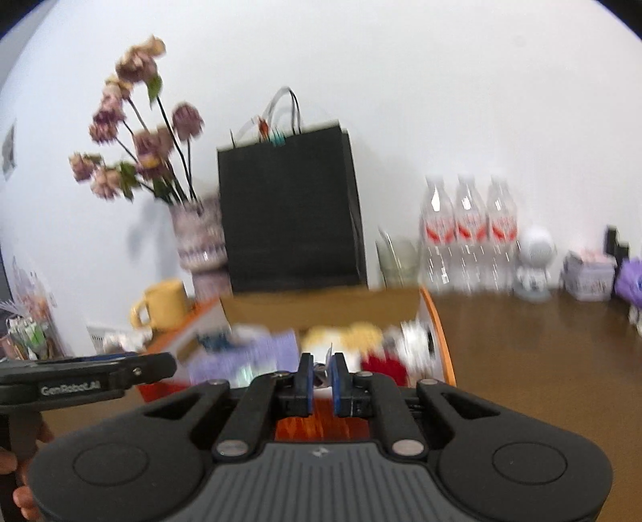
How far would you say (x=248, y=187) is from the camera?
50.9cm

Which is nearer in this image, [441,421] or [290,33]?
[441,421]

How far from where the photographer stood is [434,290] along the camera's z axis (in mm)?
550

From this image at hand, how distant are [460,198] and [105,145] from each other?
3.249 ft

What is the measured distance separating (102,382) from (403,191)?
55.4 cm

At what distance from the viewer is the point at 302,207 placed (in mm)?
490

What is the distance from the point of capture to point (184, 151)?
622mm

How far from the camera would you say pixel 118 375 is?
0.126 metres

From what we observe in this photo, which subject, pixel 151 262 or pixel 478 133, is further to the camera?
pixel 151 262

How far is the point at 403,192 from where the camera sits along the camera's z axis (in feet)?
1.776

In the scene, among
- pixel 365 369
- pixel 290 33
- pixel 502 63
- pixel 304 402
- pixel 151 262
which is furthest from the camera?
pixel 151 262

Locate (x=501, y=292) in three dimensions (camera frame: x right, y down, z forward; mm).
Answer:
(354, 6, 513)

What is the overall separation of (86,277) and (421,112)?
4.116 feet

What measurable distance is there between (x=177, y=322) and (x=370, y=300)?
0.391 metres

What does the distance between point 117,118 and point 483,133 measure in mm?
682

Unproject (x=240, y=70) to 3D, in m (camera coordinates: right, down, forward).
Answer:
(-0.181, -0.488, 0.515)

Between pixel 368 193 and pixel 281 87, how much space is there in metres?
0.294

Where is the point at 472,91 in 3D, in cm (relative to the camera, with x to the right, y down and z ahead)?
(28.7, -37.5, 42.1)

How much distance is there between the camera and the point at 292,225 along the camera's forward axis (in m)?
0.506

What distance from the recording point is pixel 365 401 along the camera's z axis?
9.1 centimetres

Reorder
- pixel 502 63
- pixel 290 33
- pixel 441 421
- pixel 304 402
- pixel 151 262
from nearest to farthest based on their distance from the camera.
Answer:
pixel 441 421, pixel 304 402, pixel 502 63, pixel 290 33, pixel 151 262

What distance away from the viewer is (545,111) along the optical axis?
38.4 cm

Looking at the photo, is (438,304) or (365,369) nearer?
(365,369)
